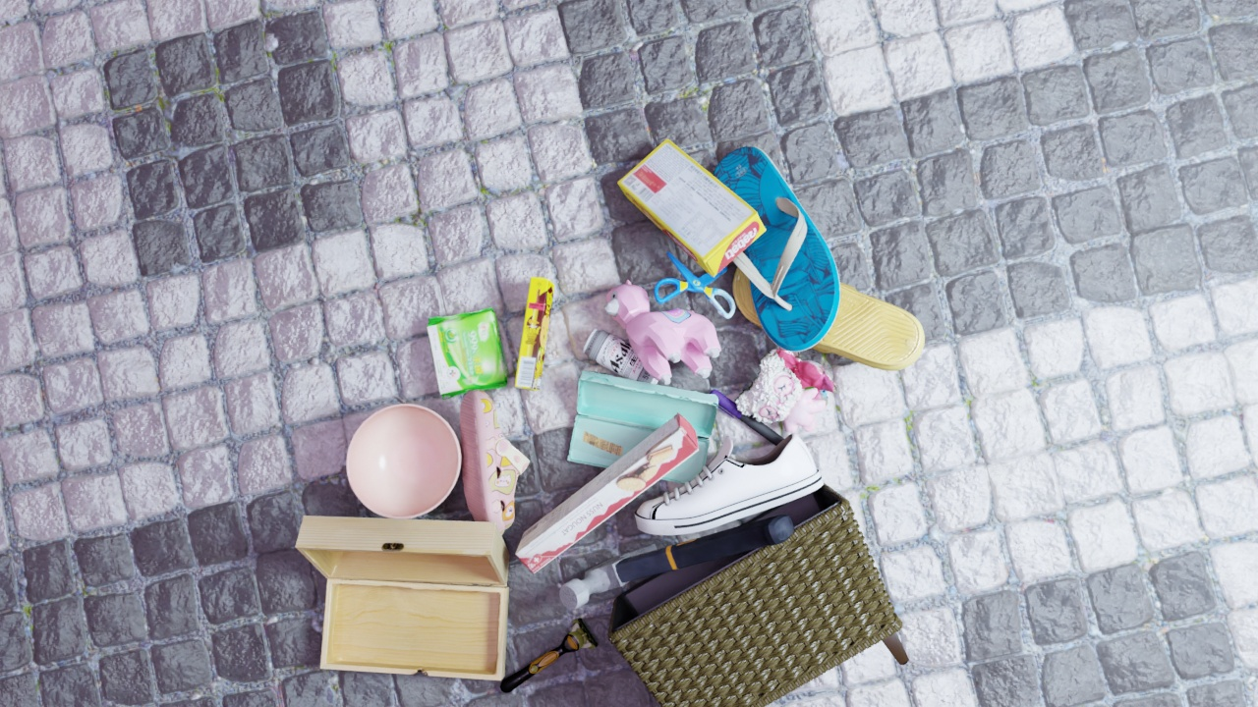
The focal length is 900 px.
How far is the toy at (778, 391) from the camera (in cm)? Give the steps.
Edge pixels: (740, 393), (814, 428)
Physical size ≈ 10.6 cm
Apparent size = √((814 − 740)² + (428 − 393)²) = 82 px
Distance from the camera = focal length × physical size / apparent size = 900 × 10.6 / 82 = 116.3 cm
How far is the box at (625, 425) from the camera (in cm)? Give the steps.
Edge pixels: (575, 415), (710, 441)
Physical size ≈ 18.4 cm
Apparent size = √((710 − 575)² + (441 − 415)²) = 137 px
Distance from the camera = focal length × physical size / apparent size = 900 × 18.4 / 137 = 120.9 cm
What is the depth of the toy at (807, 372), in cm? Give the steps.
Edge pixels: (773, 351), (833, 390)
Physical size ≈ 9.5 cm
Apparent size = √((833 − 773)² + (390 − 351)²) = 72 px
Distance from the camera = focal length × physical size / apparent size = 900 × 9.5 / 72 = 118.8 cm
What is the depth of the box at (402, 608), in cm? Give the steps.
Edge pixels: (297, 549), (507, 550)
Physical size ≈ 27.7 cm
Apparent size = √((507 − 297)² + (550 − 549)²) = 210 px
Distance from the camera = focal length × physical size / apparent size = 900 × 27.7 / 210 = 118.7 cm
